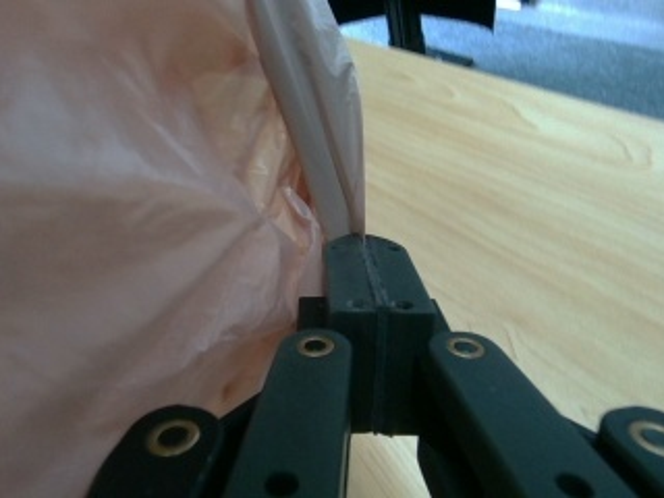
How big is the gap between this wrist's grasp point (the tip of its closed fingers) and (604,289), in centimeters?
20.5

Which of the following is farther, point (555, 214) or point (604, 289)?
point (555, 214)

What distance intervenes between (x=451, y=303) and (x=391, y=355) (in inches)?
7.97

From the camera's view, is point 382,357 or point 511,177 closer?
point 382,357

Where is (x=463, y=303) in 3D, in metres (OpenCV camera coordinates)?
(0.079, 0.033, 0.271)

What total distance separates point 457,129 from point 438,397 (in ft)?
1.120

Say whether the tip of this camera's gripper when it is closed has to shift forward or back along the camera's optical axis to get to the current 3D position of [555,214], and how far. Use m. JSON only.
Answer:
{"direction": "forward", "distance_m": 0.183}

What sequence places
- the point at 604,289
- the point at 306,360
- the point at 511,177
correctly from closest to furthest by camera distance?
1. the point at 306,360
2. the point at 604,289
3. the point at 511,177

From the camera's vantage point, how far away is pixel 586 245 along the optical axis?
275mm

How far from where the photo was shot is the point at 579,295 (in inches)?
10.09

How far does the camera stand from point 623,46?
1404 mm

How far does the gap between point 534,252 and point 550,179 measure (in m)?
0.066

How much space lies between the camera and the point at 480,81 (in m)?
0.407

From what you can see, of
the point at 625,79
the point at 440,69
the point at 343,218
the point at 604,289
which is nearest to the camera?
the point at 343,218

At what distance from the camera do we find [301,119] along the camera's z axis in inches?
4.38

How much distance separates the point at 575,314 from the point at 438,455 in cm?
21.6

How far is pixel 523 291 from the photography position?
26.6cm

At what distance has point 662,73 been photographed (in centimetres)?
128.3

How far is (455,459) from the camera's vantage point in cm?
6.4

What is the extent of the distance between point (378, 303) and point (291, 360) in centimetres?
2.1

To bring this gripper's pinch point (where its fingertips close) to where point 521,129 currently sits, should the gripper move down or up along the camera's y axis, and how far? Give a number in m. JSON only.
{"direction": "up", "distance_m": 0.100}

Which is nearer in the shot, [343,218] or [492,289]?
[343,218]

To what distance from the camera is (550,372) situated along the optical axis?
0.767ft

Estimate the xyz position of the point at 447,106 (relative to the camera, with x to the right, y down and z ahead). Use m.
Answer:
(0.101, -0.124, 0.396)

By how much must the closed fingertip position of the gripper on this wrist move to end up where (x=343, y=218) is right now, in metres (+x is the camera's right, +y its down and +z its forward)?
(-0.003, -0.015, 0.013)

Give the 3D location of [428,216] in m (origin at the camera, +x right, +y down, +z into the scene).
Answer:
(0.068, -0.023, 0.321)

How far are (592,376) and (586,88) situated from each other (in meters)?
1.371
